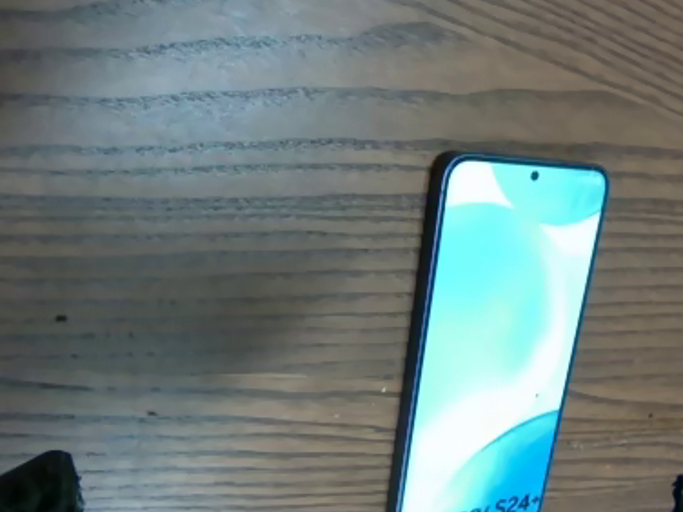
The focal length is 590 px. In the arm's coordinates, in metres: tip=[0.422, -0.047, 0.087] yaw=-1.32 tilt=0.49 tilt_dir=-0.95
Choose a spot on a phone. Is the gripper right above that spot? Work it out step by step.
Phone: at (516, 207)
Spot straight below the gripper: (220, 306)
Error right in the image ≈ 0.102 m
Error up in the image ≈ 0.026 m
Image right, in the arm's axes = (cos(yaw), sin(yaw)) = (cos(-1.32), sin(-1.32)) = (0.248, -0.969)
Image up, in the arm's axes = (-sin(yaw), cos(yaw)) = (0.969, 0.248)
Move = error right * image right + error up * image up = 0.102 * (0.248, -0.969) + 0.026 * (0.969, 0.248) = (0.050, -0.092) m
Target = tip + move = (0.422, -0.047) + (0.050, -0.092) = (0.472, -0.139) m
Length of the move = sqrt(0.050^2 + (-0.092)^2) = 0.105 m
Lined up (within 0.02 m)? 0.105 >= 0.02, so no
